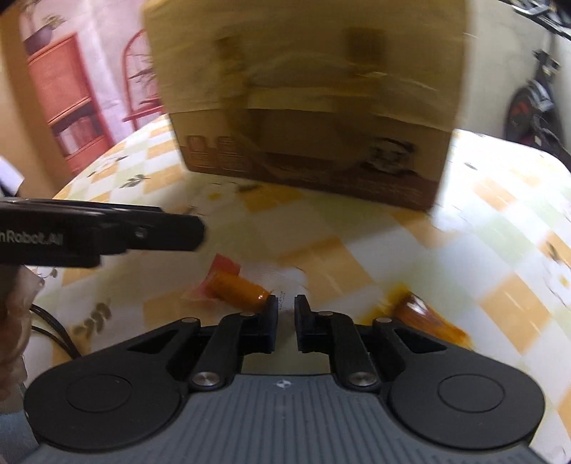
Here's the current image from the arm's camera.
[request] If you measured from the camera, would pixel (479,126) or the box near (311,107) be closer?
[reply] box near (311,107)
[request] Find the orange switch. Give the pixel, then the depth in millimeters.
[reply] not in frame
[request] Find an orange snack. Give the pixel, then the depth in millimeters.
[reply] (237,287), 155 millimeters
